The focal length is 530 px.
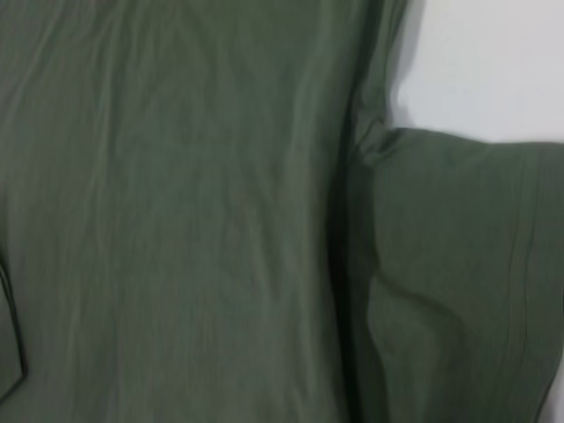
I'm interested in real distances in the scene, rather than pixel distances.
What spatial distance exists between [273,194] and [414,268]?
0.293 ft

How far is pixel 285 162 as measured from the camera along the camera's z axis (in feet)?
0.928

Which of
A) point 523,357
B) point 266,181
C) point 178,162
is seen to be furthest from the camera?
point 178,162

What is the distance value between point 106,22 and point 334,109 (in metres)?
0.264

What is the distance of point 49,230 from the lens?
0.409 meters

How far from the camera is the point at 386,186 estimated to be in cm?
24.3

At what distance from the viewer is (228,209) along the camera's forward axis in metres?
0.300

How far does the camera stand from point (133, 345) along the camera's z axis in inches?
12.57

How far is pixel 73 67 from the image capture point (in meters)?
0.452

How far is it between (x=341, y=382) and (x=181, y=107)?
207 mm

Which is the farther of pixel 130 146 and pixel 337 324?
pixel 130 146

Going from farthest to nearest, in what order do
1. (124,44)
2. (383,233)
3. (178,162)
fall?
(124,44) → (178,162) → (383,233)

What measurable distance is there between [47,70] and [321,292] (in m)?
0.366

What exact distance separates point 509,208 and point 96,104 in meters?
0.322

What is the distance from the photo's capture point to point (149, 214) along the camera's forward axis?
341mm

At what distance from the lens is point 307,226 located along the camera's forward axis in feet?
0.863

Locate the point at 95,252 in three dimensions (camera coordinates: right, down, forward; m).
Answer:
(-0.131, 0.027, 0.366)

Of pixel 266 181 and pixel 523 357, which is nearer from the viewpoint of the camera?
pixel 523 357

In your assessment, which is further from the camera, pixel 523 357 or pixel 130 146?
pixel 130 146

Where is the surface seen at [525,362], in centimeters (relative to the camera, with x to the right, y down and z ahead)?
(8.5, 5.4, 19.3)

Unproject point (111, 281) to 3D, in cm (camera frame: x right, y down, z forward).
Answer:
(-11.3, 4.4, 34.7)

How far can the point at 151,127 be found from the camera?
1.193 feet

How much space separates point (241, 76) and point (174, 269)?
122 millimetres
